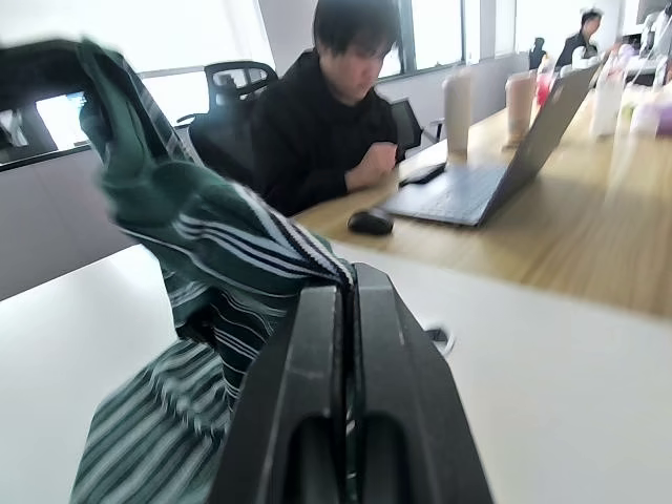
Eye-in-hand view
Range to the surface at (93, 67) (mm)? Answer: 113 mm
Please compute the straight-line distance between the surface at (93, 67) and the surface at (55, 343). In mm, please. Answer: 524 mm
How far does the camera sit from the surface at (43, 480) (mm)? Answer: 277 mm
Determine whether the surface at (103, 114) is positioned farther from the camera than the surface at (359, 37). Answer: no
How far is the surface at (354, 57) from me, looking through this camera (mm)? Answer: 760 mm
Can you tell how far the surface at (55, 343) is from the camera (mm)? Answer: 471 mm
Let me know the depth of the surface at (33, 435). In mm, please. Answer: 324 mm
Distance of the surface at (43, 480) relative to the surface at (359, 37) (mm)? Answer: 898 mm
